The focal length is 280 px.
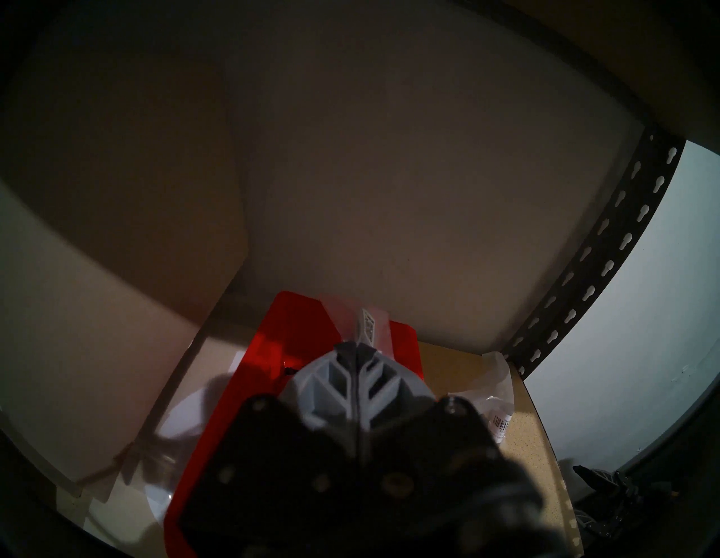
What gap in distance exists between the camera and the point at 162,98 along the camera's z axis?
139 millimetres

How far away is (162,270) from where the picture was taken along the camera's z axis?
0.150 meters

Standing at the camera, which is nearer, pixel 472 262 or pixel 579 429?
pixel 472 262

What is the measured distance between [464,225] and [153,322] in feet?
0.976

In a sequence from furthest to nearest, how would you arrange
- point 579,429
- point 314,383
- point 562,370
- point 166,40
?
point 579,429, point 562,370, point 166,40, point 314,383

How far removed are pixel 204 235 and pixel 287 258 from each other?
143 millimetres

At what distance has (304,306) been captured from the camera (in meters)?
0.193

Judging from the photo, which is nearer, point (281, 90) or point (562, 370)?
point (281, 90)

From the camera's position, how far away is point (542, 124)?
236mm

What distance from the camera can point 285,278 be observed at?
1.164ft

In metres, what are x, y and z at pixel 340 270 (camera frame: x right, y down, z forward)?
(-0.021, -0.008, 0.345)

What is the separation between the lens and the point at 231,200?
23.8 centimetres

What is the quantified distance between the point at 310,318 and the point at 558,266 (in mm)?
316

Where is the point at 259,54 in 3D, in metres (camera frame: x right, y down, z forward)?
(-0.089, -0.202, 0.217)

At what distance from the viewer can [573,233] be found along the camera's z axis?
0.981ft

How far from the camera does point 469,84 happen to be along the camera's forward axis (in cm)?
22.3

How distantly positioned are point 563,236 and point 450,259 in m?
0.138

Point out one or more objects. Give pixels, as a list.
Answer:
- clear packet (368,323)
